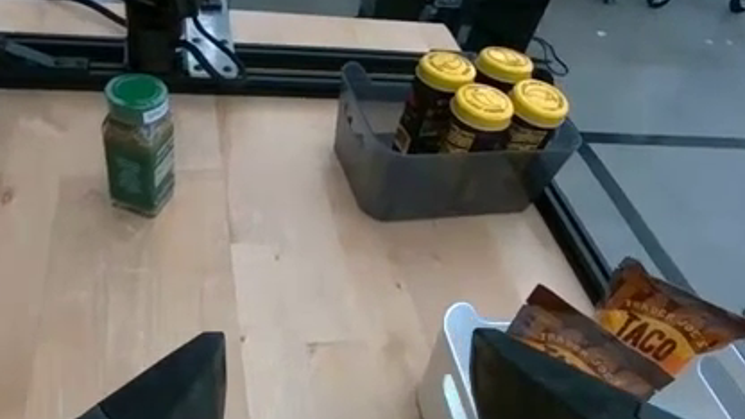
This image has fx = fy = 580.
Input: How far does the hand need to go straight ahead to be even with the dark grey tray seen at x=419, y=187? Measure in mm. Just the number.
Output: 382
Input: Would the gripper still be short of the green-lidded jar seen at x=137, y=124 after advancing 200 millimetres in the direction it points?
Output: yes
Input: Do you know how far the fingertips are from the packet seen at x=550, y=324? Measure in mm. Just the number.
Output: 263
